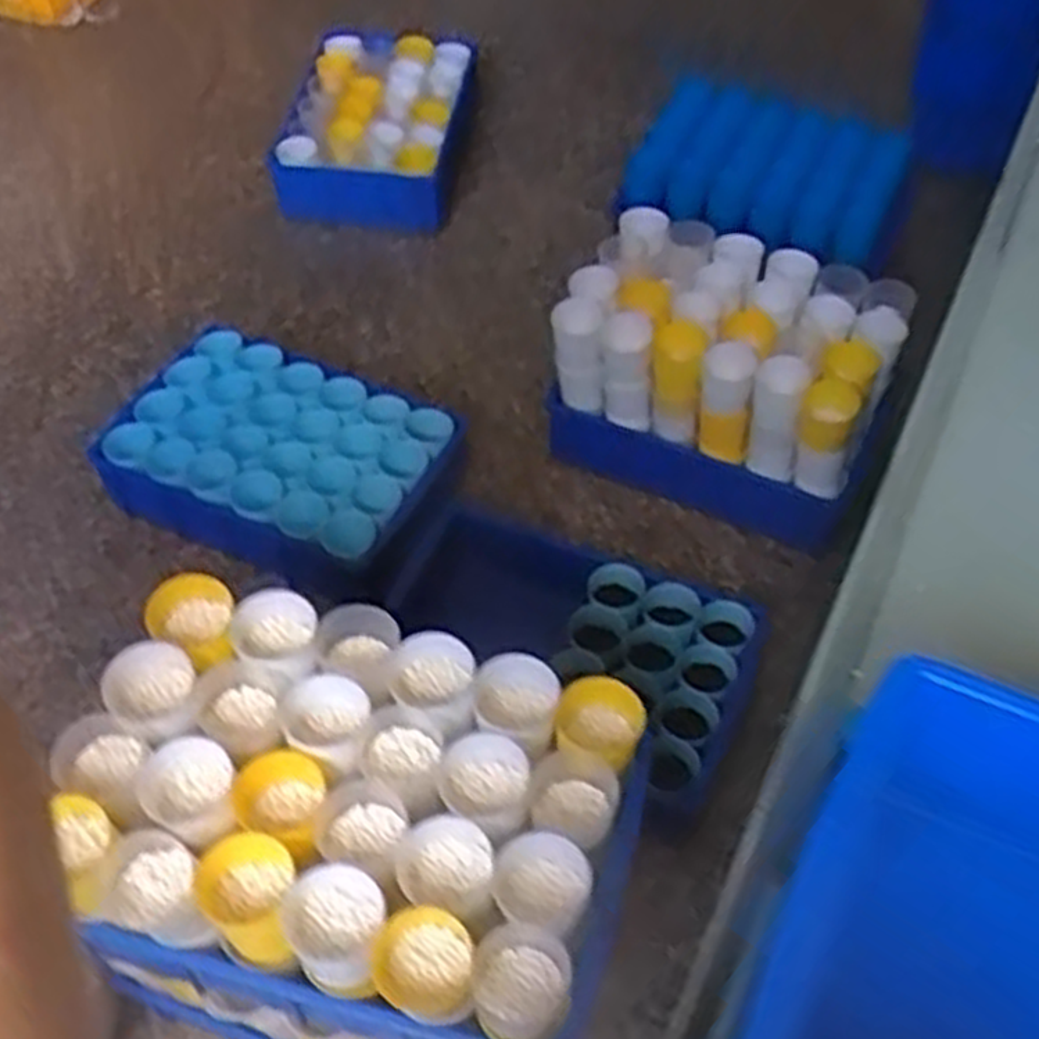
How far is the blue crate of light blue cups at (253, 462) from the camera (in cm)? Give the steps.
Edges: (135, 395), (426, 522)
Real size ≈ 40.1 cm
Apparent size = √((426 − 135)² + (522 − 395)²) = 318 px
Focal length ≈ 1090 px
Depth = focal length × real size ÷ apparent size = 1090 × 40.1 ÷ 318 = 137.4 cm
